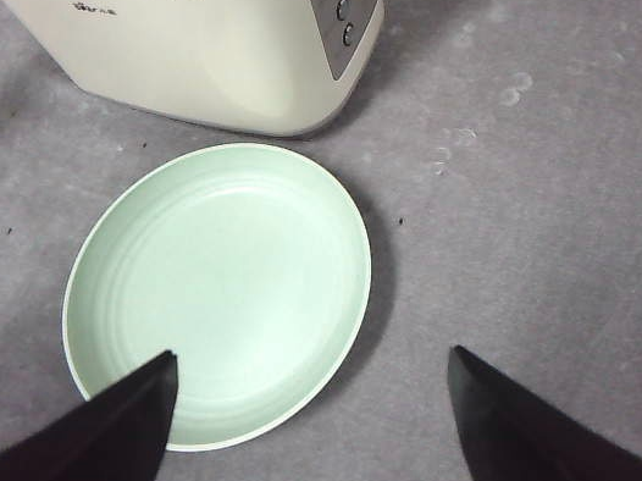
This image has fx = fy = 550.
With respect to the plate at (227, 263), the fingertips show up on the right side of the frame.
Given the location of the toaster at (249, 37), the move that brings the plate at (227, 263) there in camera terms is 0.9 in right, 5.1 in up and 2.5 in back.
